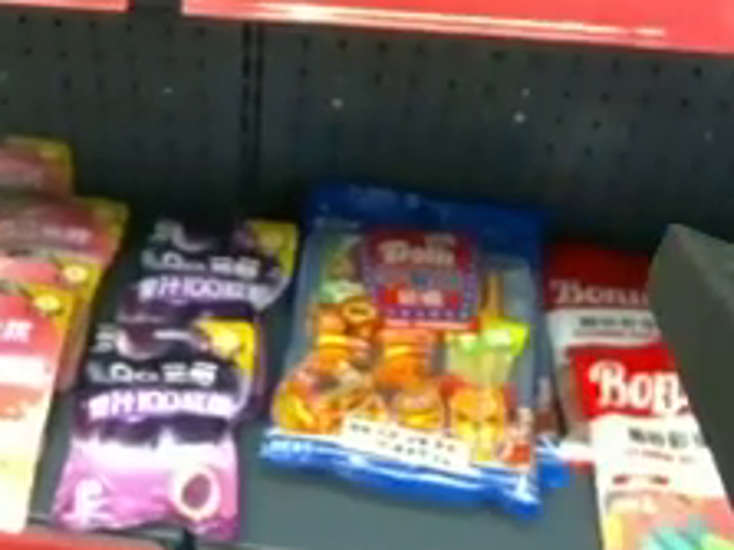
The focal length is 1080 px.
distance from camera to point x=116, y=64:
74cm
distance from camera to point x=442, y=166:
79cm
distance from camera to point x=656, y=472:
67cm
distance from camera to point x=307, y=34:
72cm
